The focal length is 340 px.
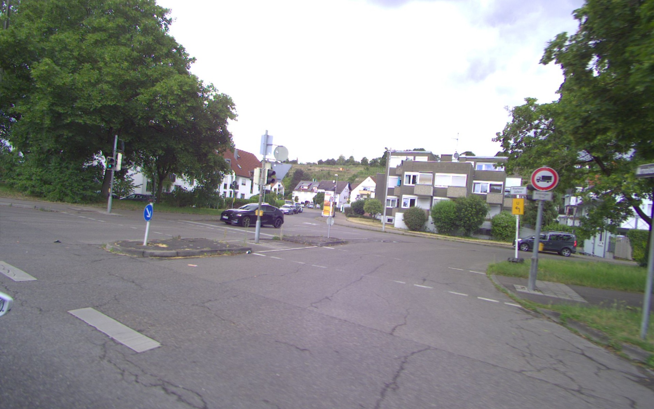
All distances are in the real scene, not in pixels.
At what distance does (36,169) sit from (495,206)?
43890 millimetres

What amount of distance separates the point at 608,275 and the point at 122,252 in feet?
47.1

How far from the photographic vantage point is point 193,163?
2156 centimetres

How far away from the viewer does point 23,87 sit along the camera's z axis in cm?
1647

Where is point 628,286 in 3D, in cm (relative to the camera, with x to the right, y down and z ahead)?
(902, 210, 1010)

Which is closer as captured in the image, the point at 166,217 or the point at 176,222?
the point at 176,222

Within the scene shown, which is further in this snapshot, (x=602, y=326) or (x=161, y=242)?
(x=161, y=242)

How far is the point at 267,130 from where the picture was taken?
495 inches

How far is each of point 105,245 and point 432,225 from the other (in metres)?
35.2

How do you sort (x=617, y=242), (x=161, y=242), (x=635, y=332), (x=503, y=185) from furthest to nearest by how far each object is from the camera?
(x=503, y=185) > (x=617, y=242) > (x=161, y=242) > (x=635, y=332)

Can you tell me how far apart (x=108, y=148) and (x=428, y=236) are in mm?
26216

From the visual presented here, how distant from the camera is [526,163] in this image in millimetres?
16231

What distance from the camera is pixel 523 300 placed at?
7.50 meters

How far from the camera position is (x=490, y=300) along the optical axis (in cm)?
721

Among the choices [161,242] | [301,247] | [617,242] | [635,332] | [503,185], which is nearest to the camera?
[635,332]

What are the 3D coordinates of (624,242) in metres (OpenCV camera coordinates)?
(26.08, 2.42, 29.56)

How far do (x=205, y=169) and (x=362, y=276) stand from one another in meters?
19.6

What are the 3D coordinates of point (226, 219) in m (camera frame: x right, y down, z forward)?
(-6.01, 0.34, 19.82)

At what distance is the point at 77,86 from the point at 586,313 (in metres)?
20.6

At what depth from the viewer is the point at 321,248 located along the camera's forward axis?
13.3 meters

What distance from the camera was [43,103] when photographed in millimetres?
15024

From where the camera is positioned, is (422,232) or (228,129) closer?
(228,129)

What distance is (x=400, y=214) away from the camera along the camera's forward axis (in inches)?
1595
